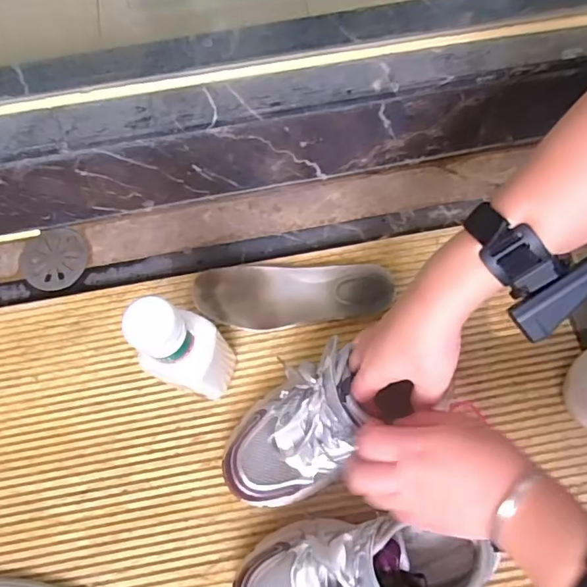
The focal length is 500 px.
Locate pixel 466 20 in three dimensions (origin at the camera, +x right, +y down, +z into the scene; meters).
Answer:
(0.177, -0.278, 0.507)

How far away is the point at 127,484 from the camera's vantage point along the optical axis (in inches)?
20.01

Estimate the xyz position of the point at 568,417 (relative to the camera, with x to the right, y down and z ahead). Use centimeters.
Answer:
(28.4, 12.8, 51.5)

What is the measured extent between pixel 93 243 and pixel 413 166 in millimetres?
405

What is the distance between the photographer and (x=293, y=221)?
0.61m

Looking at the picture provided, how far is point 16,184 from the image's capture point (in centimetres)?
51.1

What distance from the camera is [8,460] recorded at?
0.52m

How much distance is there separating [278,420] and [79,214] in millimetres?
339

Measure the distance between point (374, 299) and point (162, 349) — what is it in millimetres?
270

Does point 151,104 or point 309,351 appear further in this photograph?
point 309,351

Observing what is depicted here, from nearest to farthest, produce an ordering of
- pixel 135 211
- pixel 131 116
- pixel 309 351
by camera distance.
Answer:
pixel 131 116 → pixel 309 351 → pixel 135 211

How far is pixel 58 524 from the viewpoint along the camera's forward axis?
1.627ft

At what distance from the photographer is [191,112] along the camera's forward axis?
1.549 ft

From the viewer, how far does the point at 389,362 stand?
1.246ft

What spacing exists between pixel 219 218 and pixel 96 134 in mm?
179

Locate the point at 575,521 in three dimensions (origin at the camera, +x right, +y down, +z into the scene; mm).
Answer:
(174, 141, 307)

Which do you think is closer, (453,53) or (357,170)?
(453,53)

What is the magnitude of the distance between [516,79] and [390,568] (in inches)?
18.76

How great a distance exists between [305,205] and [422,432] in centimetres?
33.3

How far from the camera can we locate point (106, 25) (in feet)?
2.31

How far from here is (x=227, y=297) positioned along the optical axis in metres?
0.55

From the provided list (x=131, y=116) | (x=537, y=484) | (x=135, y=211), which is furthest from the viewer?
(x=135, y=211)

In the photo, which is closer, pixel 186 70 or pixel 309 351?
pixel 186 70
